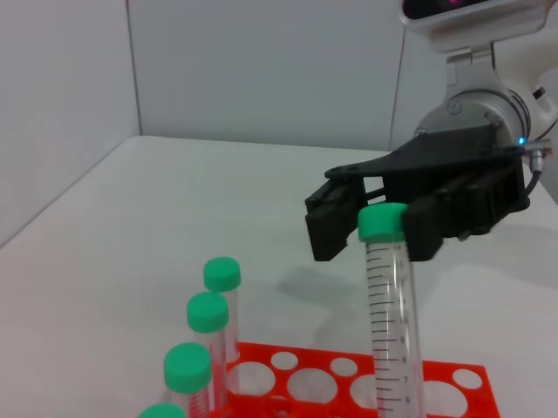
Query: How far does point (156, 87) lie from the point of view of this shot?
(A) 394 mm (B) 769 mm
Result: B
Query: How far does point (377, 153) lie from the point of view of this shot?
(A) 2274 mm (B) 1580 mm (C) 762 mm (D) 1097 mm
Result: C
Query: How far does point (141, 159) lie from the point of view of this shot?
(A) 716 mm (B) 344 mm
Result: A
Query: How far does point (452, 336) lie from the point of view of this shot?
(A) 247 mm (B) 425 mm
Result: B
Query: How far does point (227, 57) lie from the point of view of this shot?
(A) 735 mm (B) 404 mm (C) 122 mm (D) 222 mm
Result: A
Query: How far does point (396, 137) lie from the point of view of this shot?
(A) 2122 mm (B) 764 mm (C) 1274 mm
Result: B
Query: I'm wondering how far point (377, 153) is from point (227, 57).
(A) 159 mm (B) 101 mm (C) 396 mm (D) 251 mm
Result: D
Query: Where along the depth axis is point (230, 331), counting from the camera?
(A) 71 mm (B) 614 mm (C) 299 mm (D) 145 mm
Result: C
